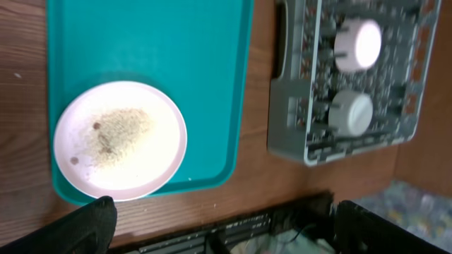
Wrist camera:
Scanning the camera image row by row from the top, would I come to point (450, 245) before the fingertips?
no
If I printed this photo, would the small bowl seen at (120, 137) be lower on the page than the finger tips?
no
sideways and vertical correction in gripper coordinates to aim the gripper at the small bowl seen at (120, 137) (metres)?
left by 0.159 m, down by 0.092 m
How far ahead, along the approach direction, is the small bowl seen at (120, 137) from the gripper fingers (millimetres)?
approx. 229 mm
